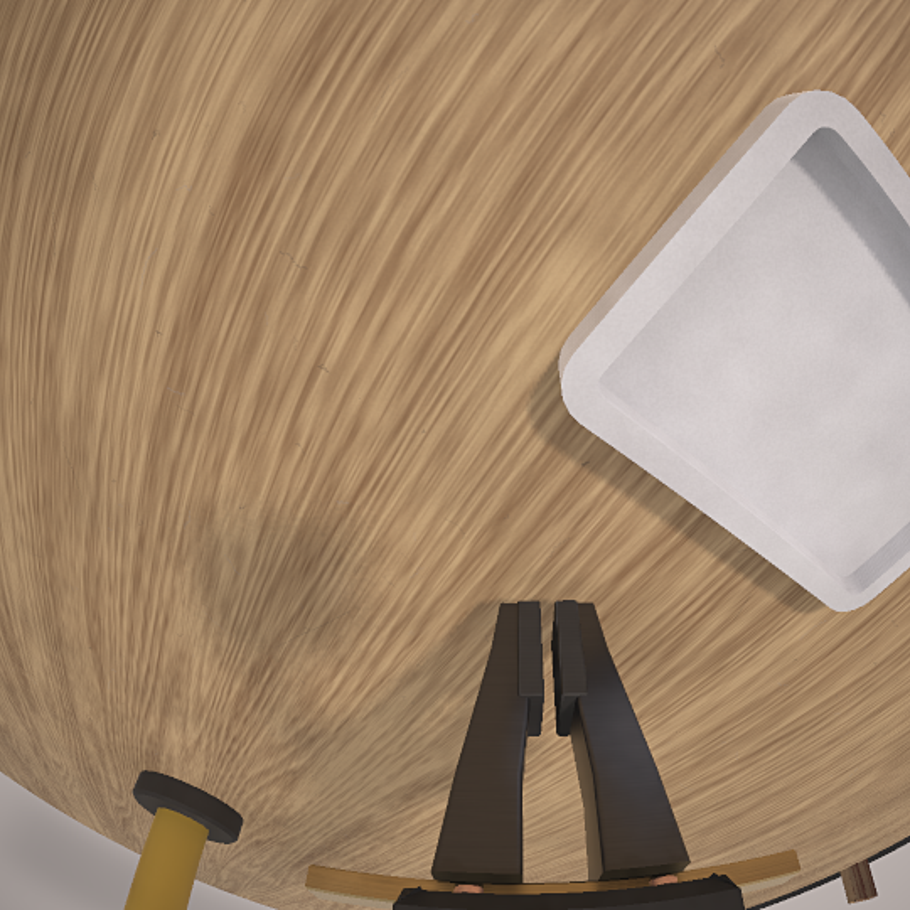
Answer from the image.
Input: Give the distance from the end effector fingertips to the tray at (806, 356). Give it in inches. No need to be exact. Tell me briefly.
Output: Looks like 4 inches.
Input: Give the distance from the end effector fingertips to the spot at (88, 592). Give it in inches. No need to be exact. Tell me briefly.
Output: Looks like 8 inches.
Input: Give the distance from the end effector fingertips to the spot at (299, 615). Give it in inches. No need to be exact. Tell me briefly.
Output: Looks like 3 inches.
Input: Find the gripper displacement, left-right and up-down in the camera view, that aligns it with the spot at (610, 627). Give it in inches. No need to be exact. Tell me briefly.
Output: About 1 inch to the right and 1 inch down.
